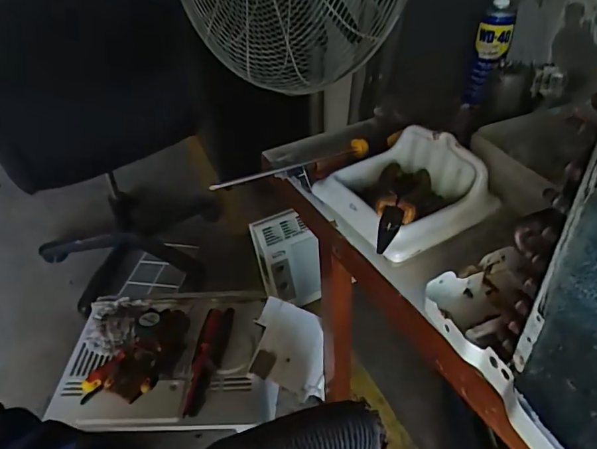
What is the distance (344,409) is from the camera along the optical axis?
61.0 centimetres

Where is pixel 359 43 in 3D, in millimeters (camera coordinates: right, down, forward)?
(108, -320, 793)

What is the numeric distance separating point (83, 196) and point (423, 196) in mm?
1559

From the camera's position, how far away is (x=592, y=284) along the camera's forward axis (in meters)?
0.23

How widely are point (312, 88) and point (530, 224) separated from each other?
0.74 metres

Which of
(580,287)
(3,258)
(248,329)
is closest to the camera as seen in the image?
(580,287)

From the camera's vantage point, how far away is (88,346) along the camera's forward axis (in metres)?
0.96

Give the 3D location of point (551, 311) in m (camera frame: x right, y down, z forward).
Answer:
(0.146, 0.050, 0.258)

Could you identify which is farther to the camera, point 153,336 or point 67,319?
point 67,319

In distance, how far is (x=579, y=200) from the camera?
21.6cm

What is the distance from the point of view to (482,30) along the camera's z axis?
65.1cm

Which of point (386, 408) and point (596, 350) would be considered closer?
point (596, 350)

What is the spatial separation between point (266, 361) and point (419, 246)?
0.55 m

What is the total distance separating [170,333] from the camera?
95.6 cm

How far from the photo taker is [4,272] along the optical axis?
1.61 meters

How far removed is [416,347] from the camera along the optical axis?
92.7 centimetres

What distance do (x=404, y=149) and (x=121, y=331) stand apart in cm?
74.8

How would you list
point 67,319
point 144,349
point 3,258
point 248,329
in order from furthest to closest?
point 3,258 → point 67,319 → point 248,329 → point 144,349

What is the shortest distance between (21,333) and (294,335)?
988mm

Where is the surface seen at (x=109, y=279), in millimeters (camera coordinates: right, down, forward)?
(-633, 185, 1494)

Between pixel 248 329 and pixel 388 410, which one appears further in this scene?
pixel 388 410

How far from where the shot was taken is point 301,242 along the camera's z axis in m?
1.27

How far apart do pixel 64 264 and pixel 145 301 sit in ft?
2.17
